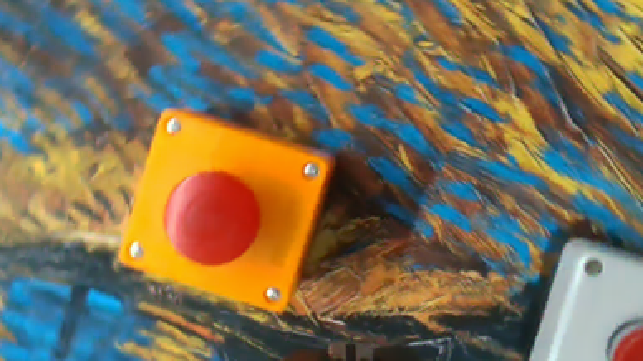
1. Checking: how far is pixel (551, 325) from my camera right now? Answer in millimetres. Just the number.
361
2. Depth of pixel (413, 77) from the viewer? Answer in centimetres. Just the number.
38.3
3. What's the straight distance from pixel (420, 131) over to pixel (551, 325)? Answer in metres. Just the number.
0.116
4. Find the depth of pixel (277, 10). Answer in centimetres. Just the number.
38.7
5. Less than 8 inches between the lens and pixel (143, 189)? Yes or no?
no
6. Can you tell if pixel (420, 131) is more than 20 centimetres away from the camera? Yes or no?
yes
